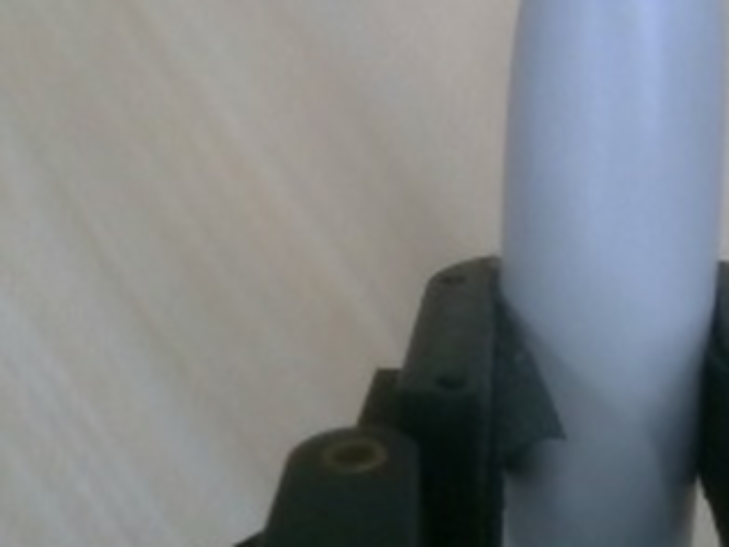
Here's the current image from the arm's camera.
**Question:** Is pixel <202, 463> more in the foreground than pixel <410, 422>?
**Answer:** No.

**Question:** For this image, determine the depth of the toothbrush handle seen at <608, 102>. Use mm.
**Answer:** 78

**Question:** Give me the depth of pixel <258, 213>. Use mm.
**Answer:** 186

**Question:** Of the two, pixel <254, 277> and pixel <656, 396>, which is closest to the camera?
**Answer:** pixel <656, 396>

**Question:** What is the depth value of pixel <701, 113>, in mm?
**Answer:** 79

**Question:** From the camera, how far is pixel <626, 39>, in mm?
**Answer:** 77

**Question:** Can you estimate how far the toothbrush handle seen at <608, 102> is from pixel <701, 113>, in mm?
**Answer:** 10

